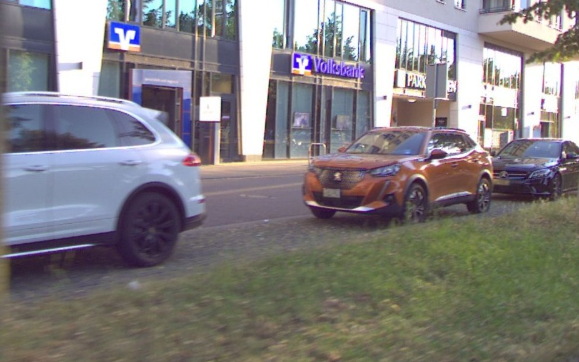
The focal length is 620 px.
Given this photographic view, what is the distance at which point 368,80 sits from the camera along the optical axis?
2987 cm

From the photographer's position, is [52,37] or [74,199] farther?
[52,37]

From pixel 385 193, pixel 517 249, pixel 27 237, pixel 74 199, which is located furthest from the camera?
pixel 385 193

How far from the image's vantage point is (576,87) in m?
52.6

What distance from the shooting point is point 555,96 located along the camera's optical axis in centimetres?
4938

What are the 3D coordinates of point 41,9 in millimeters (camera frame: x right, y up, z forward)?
(-6980, 4677, 16549)

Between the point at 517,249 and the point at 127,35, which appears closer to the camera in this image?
the point at 517,249

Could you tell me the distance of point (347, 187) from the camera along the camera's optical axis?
370 inches

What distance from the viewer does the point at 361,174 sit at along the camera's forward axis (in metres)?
9.39

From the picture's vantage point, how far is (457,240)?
297 inches

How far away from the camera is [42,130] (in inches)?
211

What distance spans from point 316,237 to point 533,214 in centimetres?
410

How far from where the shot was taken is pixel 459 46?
3694 centimetres

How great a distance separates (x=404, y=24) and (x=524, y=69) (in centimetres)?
1632

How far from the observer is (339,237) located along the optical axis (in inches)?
306

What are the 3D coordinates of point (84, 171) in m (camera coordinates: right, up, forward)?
(-1.92, 0.08, 5.61)

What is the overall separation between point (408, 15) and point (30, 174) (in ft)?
96.2

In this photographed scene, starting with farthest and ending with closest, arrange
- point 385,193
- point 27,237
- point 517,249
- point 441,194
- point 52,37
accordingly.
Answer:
point 52,37
point 441,194
point 385,193
point 517,249
point 27,237

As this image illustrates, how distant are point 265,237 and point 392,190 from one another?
7.07 ft

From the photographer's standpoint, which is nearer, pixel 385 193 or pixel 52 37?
pixel 385 193

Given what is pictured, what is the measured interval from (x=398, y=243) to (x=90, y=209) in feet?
11.6

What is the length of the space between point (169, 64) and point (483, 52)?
2458 cm

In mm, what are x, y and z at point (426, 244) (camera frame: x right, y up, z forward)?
(1476, -662, 7203)
